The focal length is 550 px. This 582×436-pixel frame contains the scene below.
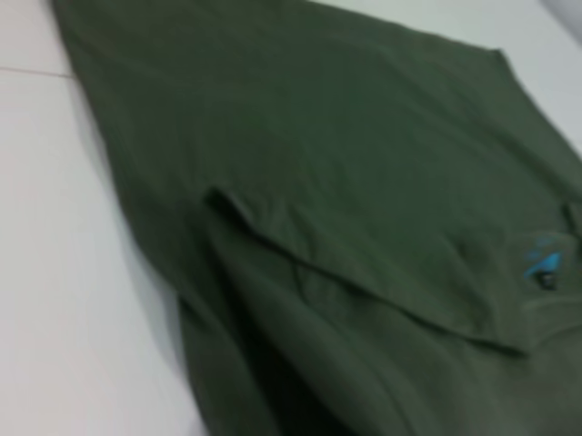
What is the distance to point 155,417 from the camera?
0.704 feet

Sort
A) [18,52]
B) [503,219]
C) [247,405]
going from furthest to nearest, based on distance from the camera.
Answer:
[503,219] → [18,52] → [247,405]

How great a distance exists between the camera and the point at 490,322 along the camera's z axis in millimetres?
338

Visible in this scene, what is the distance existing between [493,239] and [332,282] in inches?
6.61

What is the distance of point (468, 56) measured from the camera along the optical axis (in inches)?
23.25

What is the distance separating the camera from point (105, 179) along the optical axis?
0.907 ft

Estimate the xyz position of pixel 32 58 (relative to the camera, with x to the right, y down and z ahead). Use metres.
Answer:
(-0.137, -0.089, 0.305)

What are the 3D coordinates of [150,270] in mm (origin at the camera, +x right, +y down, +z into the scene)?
(-62, 22, 255)

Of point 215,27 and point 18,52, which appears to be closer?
point 18,52

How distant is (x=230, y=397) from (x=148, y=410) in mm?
32

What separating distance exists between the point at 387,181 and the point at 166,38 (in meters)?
0.176

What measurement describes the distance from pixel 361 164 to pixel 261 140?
7.7cm

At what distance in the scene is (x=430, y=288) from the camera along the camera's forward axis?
1.091 feet

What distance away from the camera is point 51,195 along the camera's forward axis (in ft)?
0.839

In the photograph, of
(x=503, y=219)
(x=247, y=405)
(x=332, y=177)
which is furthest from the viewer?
(x=503, y=219)

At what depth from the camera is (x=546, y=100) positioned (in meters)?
0.639

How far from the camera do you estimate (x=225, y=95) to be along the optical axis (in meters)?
0.357

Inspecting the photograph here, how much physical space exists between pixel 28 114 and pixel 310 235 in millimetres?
153

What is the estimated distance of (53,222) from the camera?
247mm

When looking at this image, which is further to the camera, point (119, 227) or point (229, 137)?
point (229, 137)

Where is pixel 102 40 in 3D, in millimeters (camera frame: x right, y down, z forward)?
(-109, -109, 335)

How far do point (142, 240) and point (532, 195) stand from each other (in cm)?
34.1

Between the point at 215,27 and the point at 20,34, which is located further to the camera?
the point at 215,27
